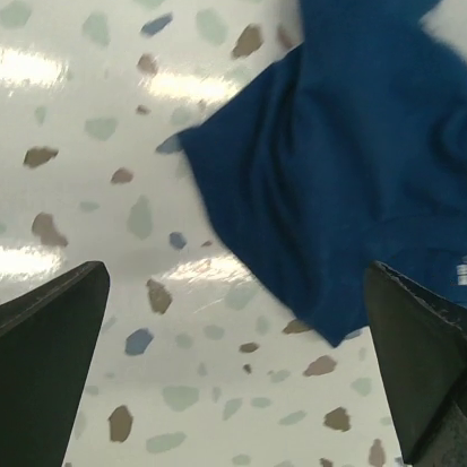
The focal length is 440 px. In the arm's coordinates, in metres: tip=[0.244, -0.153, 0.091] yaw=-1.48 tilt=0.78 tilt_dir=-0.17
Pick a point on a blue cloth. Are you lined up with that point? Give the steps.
Blue cloth: at (370, 149)
Where the gripper would land if lowered vertically: (199, 230)
Gap right in the picture ~ 0.082 m
Gap up in the picture ~ 0.042 m
Picture right, in the arm's axes = (cos(yaw), sin(yaw)) = (cos(-1.48), sin(-1.48)) = (0.091, -0.996)
Picture up, in the arm's axes = (-sin(yaw), cos(yaw)) = (0.996, 0.091)
Move = gap right * picture right + gap up * picture up = 0.082 * (0.091, -0.996) + 0.042 * (0.996, 0.091) = (0.049, -0.078) m
Goal = tip + move = (0.244, -0.153) + (0.049, -0.078) = (0.293, -0.231) m
Length of the move = sqrt(0.049**2 + (-0.078)**2) = 0.092 m
Lined up (within 0.02 m)? 0.092 >= 0.02, so no
